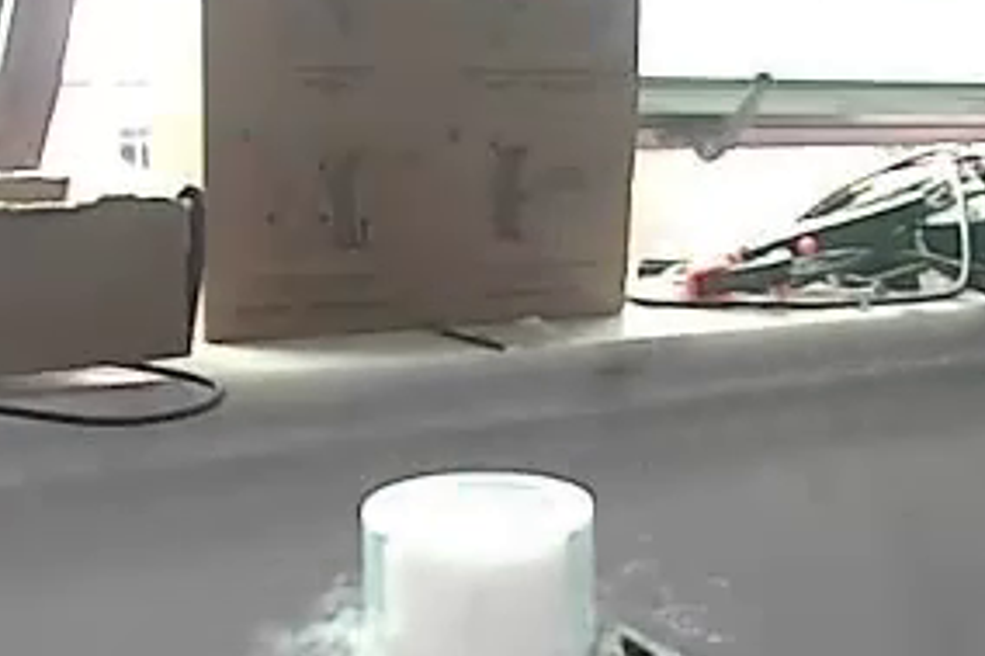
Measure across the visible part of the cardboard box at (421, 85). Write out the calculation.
True span ≈ 18.8 cm
Edge pixels: (173, 70), (633, 99)
Span in pixels = √((633 - 173)² + (99 - 70)²) = 461 px
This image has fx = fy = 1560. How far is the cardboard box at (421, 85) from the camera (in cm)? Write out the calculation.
Depth = focal length × true span / span in pixels = 1560 × 18.8 / 461 = 63.6 cm
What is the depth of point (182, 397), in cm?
50.2
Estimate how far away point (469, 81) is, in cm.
60.6
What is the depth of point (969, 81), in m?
1.555
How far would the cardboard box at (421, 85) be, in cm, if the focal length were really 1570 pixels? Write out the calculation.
Depth = focal length × true span / span in pixels = 1570 × 18.8 / 461 = 64.0 cm
